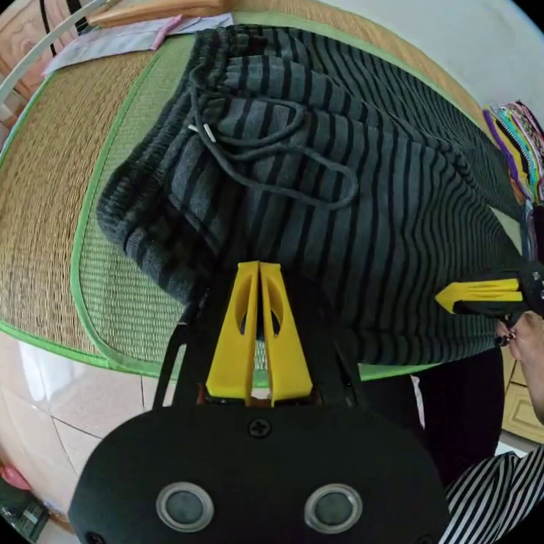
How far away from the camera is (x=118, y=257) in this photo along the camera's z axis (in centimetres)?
17.0

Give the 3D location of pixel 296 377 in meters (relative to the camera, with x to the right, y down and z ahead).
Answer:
(0.009, 0.037, 0.067)

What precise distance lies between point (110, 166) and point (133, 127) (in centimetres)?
5.8

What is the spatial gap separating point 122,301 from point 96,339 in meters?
0.054

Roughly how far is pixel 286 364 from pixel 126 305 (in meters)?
0.175

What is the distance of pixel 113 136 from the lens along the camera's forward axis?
17.4 cm

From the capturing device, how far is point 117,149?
175mm

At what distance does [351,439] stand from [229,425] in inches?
1.34

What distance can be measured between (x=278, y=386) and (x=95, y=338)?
20.8 centimetres

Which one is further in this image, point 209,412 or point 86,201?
point 86,201

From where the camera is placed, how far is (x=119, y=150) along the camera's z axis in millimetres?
176

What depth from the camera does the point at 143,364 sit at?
0.541ft

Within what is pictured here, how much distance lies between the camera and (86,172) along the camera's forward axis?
0.167m

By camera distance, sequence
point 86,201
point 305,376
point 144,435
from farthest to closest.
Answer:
point 86,201 > point 305,376 > point 144,435

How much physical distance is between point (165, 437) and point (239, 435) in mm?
21

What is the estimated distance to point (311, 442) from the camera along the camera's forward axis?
4.3cm

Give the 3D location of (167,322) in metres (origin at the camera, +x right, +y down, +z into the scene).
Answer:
(-0.096, 0.047, 0.172)

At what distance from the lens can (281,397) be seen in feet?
0.206

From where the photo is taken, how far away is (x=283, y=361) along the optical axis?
7.2 cm

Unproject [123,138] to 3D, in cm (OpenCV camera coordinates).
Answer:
(-17.7, -16.3, 17.7)

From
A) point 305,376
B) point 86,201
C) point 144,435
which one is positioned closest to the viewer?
point 144,435

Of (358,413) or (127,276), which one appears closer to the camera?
(358,413)
